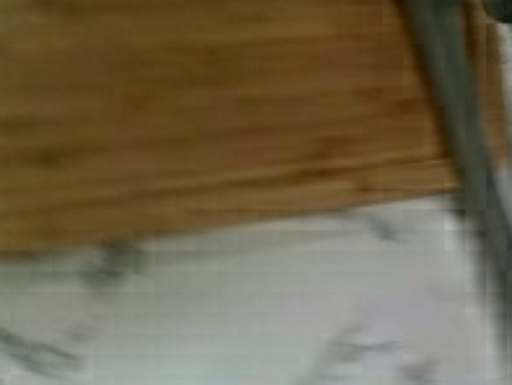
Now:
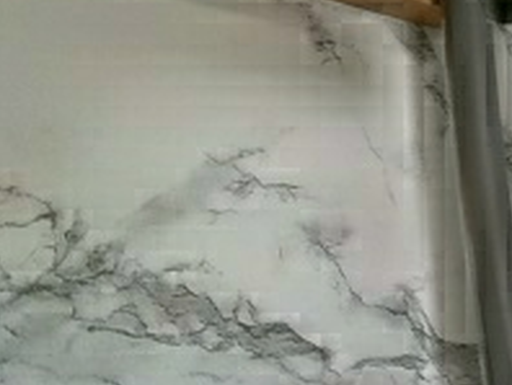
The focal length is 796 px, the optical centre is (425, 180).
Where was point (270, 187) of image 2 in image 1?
[371, 349]
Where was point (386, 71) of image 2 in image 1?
[437, 235]
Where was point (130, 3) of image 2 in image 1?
[251, 259]
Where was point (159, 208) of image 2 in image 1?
out of view
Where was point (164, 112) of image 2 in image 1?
[289, 322]
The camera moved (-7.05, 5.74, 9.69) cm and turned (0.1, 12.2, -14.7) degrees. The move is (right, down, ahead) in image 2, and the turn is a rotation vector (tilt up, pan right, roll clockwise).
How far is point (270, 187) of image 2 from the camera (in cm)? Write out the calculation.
Same point in image 1: (371, 349)
Lens distortion: small
With the camera's turn undone = (371, 349) rotated by (-0.1, -12.2, 14.7) degrees = (153, 315)
Shift in y = 315 - 187 = 128 px
Pixels from centre = 315 - 180 = 135 px
Depth = (focal length * move down - pixels from centre * move ahead) / shift = (796 * 5.74 - 135 * 9.69) / 128 = (4569.04 - 1308.15) / 128 = 3260.89 / 128 = 25.5 cm
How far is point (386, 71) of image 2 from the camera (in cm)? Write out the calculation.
Same point in image 1: (437, 235)
Lens distortion: small
With the camera's turn undone = (437, 235) rotated by (-0.1, -12.2, 14.7) degrees = (252, 217)
Shift in y = 217 - 71 = 146 px
Pixels from centre = 217 - 180 = 37 px
Depth = (focal length * move down - pixels from centre * move ahead) / shift = (796 * 5.74 - 37 * 9.69) / 146 = (4569.04 - 358.53) / 146 = 4210.51 / 146 = 28.8 cm
